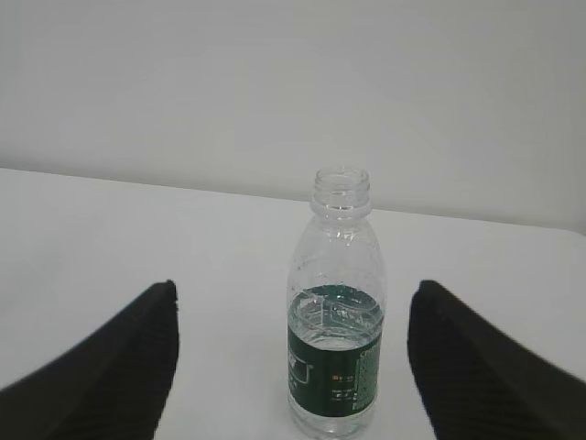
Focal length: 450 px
> Let me know the depth of the surface at (138, 159). Use a full sentence.
Seen from the camera, the surface at (138, 159) lies at a depth of 61.0 cm.
> The surface at (222, 227) is how far from the camera? Use a full sentence.
From where the picture was taken, the surface at (222, 227) is about 51.5 cm away.
> Can you tell me whether the surface at (246, 389) or the surface at (292, 206) is closer to the camera? Use a full sentence.
In this photo, of the surface at (246, 389) and the surface at (292, 206), the one closer to the camera is the surface at (246, 389).
> Could you estimate how far the surface at (543, 374) is from the camera? Use a full sentence.
The depth of the surface at (543, 374) is 7.5 cm.
> How much distance separates the camera from the surface at (529, 136)? Use a full sentence.
From the lens, the surface at (529, 136) is about 49.3 cm away.
> Tell me the distance from the viewpoint to the surface at (571, 71). Use a full sentence.
Seen from the camera, the surface at (571, 71) lies at a depth of 45.3 cm.
> Estimate the distance that separates the surface at (138, 159) and the surface at (529, 136). Use a full sentence.
Measured point to point, the surface at (138, 159) and the surface at (529, 136) are 48.1 cm apart.
